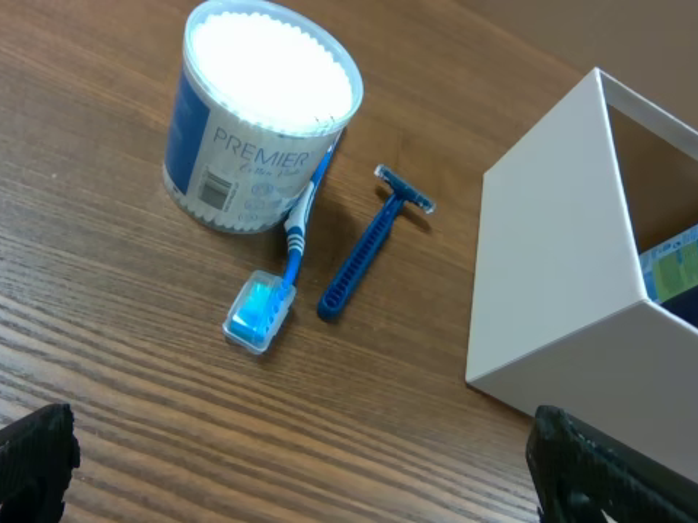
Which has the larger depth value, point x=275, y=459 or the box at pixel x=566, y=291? The box at pixel x=566, y=291
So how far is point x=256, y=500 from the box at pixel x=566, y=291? ~16.2 centimeters
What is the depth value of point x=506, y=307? ~25.9 centimeters
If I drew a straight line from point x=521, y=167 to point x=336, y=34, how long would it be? ~19.2 centimeters
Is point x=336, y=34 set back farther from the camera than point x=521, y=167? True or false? True
